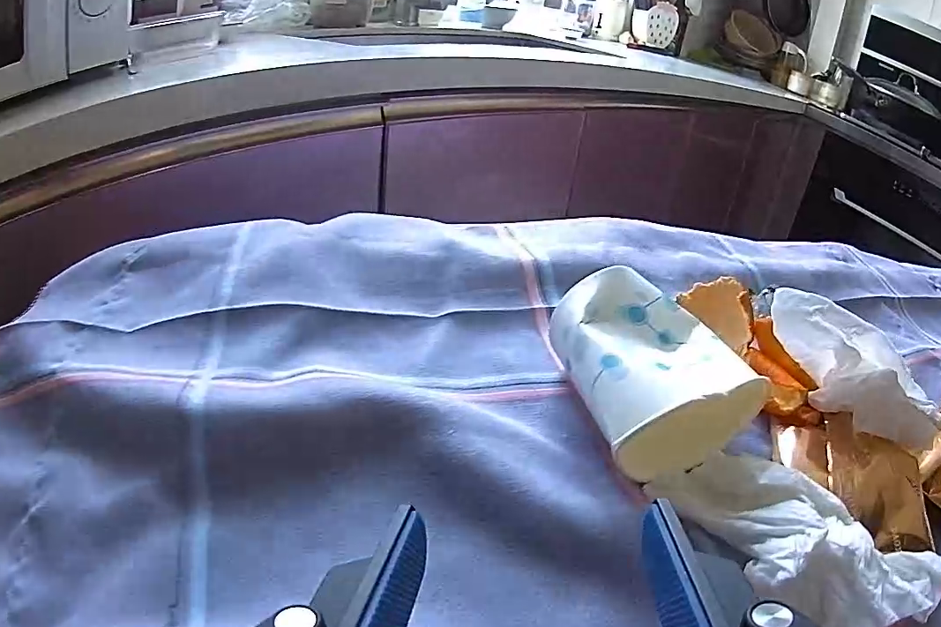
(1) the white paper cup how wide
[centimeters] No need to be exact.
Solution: 9 cm
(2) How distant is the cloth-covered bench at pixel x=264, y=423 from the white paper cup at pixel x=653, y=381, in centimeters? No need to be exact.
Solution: 14 cm
